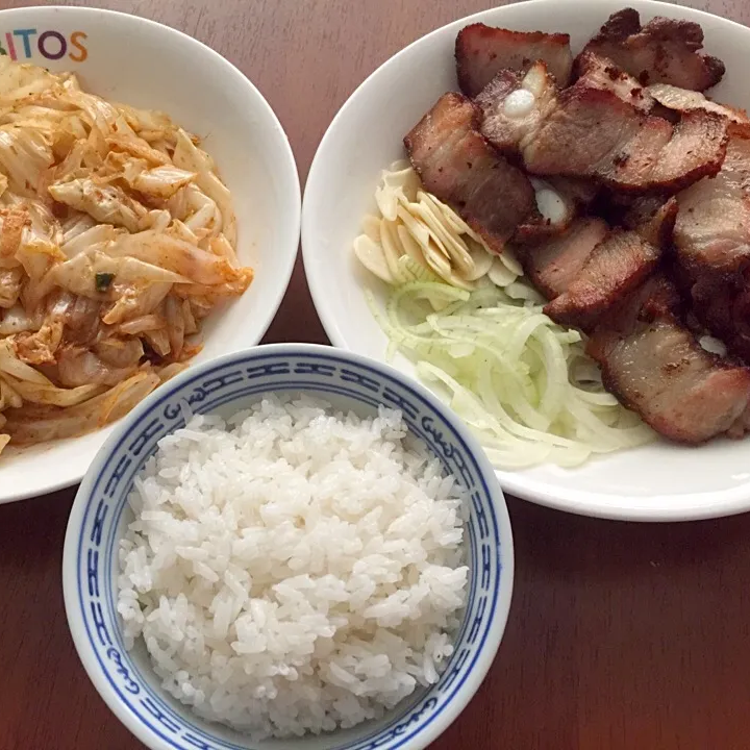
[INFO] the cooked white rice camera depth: 13 inches
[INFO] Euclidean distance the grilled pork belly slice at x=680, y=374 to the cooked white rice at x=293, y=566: 6 inches
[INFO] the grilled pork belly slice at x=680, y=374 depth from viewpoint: 15 inches
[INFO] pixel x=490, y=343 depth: 16 inches
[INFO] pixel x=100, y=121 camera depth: 17 inches
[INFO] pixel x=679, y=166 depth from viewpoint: 15 inches
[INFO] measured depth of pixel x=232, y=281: 16 inches
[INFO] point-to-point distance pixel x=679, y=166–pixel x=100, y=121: 8 inches
